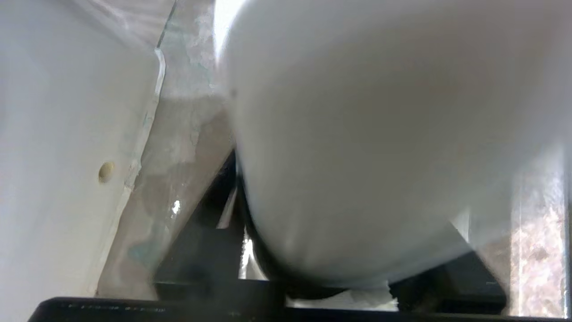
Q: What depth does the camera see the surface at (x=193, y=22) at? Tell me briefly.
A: Somewhere near 30.5 cm.
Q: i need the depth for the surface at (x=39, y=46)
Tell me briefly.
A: 16.4 cm, roughly.
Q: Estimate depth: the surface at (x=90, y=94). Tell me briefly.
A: I'd say 20.4 cm.
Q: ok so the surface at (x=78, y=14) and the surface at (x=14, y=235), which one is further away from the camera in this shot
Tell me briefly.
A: The surface at (x=78, y=14).
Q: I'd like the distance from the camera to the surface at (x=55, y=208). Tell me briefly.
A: About 18.7 cm.
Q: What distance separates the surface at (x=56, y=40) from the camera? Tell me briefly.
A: I'd estimate 17.4 cm.
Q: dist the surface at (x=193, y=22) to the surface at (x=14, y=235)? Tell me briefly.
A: 24.5 cm
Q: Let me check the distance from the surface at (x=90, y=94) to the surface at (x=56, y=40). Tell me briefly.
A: I get 4.0 cm.
